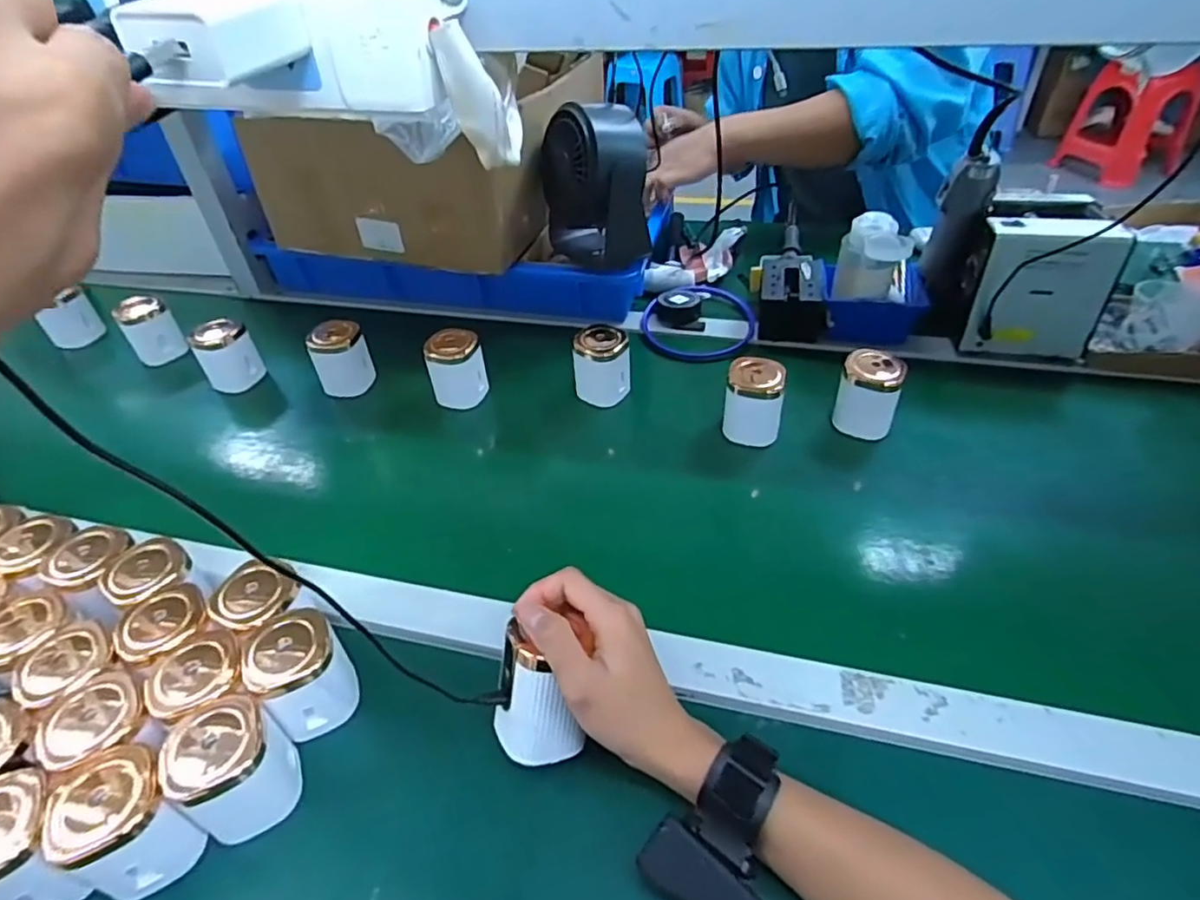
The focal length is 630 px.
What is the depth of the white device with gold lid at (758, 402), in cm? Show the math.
Edges: (759, 356), (747, 447)
Real size ≈ 9.1 cm
Size in pixels = √((759 - 747)² + (447 - 356)²) = 92 px
Depth = focal length × real size / size in pixels = 630 × 9.1 / 92 = 62.3 cm
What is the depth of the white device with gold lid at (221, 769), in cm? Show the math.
Edges: (187, 715), (277, 825)
Real size ≈ 8.8 cm
Size in pixels = √((277 - 187)² + (825 - 715)²) = 142 px
Depth = focal length × real size / size in pixels = 630 × 8.8 / 142 = 39.0 cm
